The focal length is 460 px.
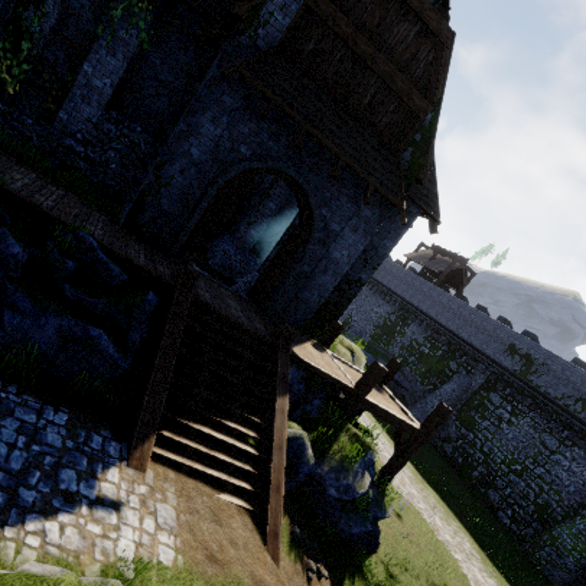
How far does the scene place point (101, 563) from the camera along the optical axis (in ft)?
17.3

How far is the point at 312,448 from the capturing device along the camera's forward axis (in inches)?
435

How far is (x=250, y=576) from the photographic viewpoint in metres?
7.19

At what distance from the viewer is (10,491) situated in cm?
528

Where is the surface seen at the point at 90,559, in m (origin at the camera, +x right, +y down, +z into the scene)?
(-2.52, 3.31, 5.21)

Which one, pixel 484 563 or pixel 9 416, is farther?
pixel 484 563

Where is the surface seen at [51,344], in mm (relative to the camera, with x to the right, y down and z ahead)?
(-4272, 907, 7675)

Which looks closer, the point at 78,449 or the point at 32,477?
the point at 32,477

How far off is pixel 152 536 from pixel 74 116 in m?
12.1

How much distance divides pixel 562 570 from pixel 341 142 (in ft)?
82.6

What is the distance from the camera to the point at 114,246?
10.2 meters

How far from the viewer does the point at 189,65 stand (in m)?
14.2

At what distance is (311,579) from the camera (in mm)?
8933

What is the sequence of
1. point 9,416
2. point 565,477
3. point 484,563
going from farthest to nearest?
point 565,477 → point 484,563 → point 9,416

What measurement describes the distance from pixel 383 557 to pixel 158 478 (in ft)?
33.3

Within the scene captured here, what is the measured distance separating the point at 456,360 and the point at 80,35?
3478cm

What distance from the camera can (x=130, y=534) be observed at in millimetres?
5997

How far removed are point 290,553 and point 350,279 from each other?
445 inches

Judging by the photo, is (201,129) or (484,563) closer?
(201,129)

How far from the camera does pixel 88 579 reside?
4.75 m

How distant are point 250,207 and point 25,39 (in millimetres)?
12656

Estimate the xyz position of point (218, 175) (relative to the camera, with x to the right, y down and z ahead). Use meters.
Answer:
(-2.04, -3.08, 12.51)

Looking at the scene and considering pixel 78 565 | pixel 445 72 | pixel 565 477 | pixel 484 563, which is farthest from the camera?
pixel 565 477
